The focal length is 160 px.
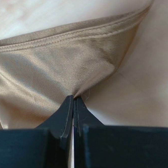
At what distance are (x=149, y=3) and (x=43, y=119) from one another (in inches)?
5.74

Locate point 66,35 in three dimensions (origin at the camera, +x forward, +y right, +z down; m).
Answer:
(0.139, -0.015, -0.042)

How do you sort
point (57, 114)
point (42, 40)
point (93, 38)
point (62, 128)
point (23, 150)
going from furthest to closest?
point (42, 40)
point (93, 38)
point (57, 114)
point (62, 128)
point (23, 150)

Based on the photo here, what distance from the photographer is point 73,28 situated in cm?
13.5

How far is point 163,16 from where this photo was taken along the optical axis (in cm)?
10.7

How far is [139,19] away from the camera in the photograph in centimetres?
11.3

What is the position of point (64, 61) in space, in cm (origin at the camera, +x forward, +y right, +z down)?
(14.7, -1.8, -2.0)

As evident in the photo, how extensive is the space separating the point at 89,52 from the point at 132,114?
0.199 feet

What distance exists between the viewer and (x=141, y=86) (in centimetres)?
12.5

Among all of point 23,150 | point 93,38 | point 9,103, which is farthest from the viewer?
point 9,103

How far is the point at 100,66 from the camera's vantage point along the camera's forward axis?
13.2 cm

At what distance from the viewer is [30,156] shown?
0.031 meters

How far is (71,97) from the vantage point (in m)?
0.141

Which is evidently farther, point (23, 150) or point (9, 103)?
point (9, 103)

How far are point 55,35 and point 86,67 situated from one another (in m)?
0.041

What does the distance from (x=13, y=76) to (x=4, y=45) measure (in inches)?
1.48

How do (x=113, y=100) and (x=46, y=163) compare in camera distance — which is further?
(x=113, y=100)

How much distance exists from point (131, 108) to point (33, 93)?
9.9cm

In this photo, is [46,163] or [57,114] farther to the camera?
[57,114]

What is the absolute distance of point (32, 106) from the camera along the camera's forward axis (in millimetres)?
179

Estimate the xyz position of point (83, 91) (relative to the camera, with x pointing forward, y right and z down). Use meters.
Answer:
(0.142, -0.001, 0.007)

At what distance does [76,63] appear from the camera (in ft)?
0.463

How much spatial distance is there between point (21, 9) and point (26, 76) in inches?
2.67
